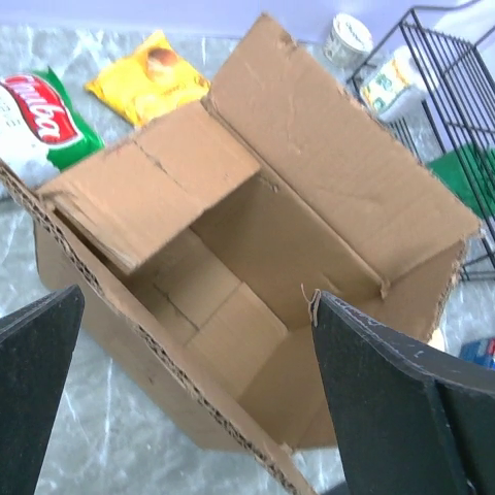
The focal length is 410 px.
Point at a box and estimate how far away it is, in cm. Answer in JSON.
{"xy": [264, 195], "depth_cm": 39.9}
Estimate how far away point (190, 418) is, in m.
0.38
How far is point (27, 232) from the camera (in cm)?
45.8
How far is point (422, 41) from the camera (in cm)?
77.3
